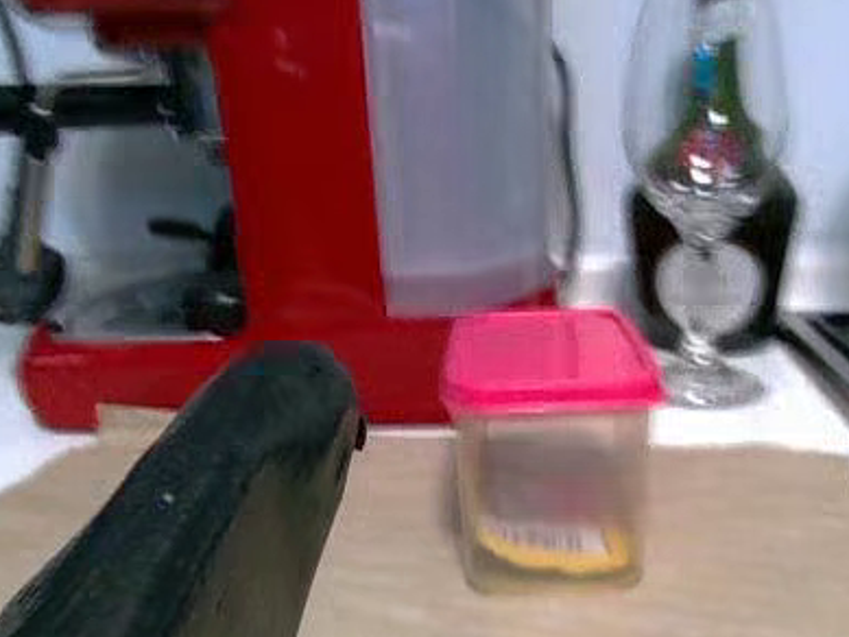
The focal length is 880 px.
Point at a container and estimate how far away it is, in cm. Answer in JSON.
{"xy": [551, 393], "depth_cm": 25.1}
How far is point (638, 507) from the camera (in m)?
0.267
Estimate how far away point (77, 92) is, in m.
0.422
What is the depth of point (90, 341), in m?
0.423
